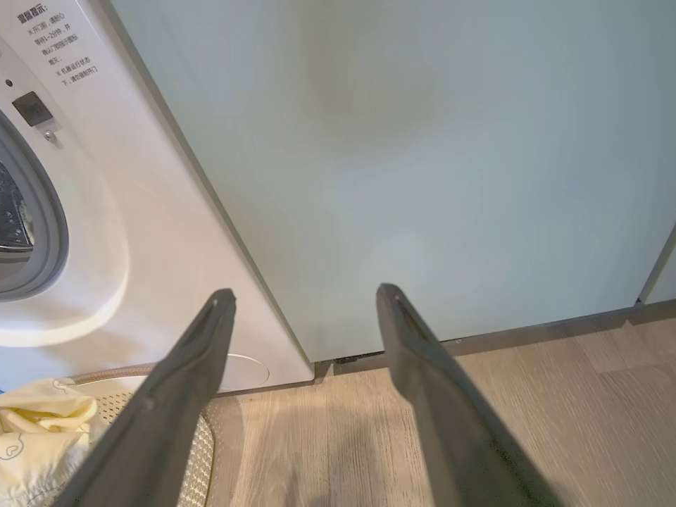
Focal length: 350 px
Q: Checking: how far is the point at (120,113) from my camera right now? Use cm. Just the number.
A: 23.3
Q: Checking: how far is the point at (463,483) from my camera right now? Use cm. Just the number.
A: 6.2
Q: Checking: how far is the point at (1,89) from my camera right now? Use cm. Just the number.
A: 22.8
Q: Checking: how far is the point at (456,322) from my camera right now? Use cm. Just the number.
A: 43.9
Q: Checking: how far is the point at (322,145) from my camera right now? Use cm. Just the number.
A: 26.4
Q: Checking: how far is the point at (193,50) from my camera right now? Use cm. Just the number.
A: 21.1
